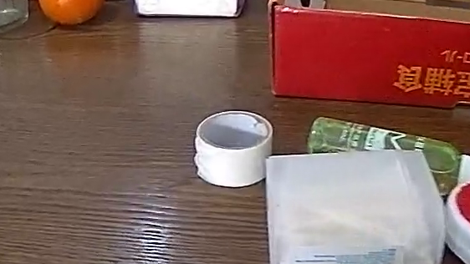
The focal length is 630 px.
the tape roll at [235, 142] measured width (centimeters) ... 4.4
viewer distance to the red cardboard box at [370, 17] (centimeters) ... 40.2
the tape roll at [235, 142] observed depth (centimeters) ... 38.4
